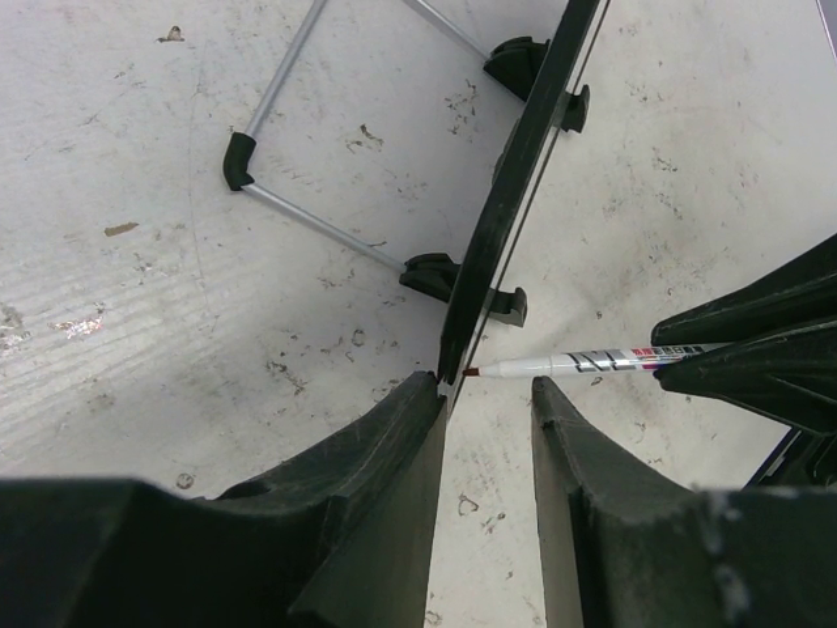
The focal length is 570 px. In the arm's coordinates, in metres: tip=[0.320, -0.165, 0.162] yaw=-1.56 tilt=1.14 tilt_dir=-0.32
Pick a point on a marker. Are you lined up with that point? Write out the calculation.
Marker: pixel (611, 360)
Spot straight below the gripper: (312, 393)
Offset right in the image ≈ 0.085 m
Offset up in the image ≈ 0.013 m
Image right, in the arm's axes = (cos(yaw), sin(yaw)) = (cos(-1.56), sin(-1.56)) = (0.011, -1.000)
Image up, in the arm's axes = (-sin(yaw), cos(yaw)) = (1.000, 0.011)
Move = offset right × image right + offset up × image up = 0.085 × (0.011, -1.000) + 0.013 × (1.000, 0.011) = (0.014, -0.085) m
New position = tip + move = (0.320, -0.165) + (0.014, -0.085) = (0.334, -0.250) m
Distance to move = √(0.014² + (-0.085)²) = 0.086 m
Lined up (within 0.02 m)? 0.086 ≥ 0.02, so no
